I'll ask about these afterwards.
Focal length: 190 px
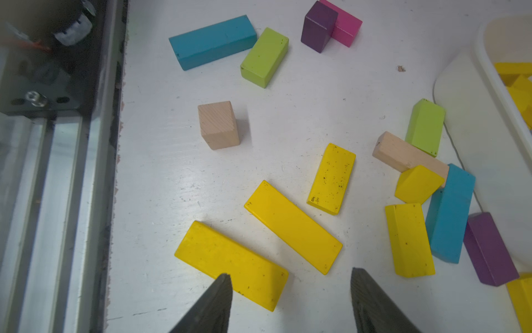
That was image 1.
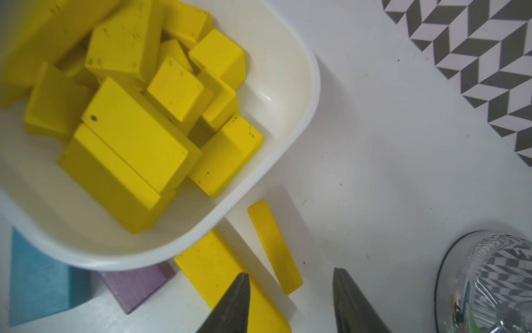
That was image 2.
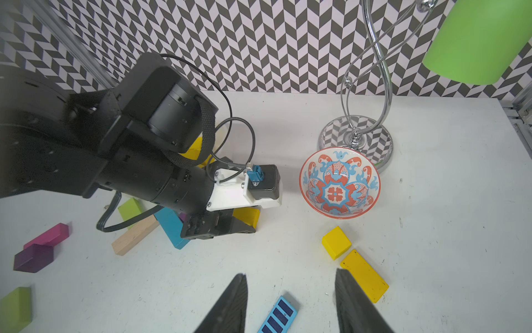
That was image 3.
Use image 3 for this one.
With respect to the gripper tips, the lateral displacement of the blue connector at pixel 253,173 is 3 centimetres to the left.
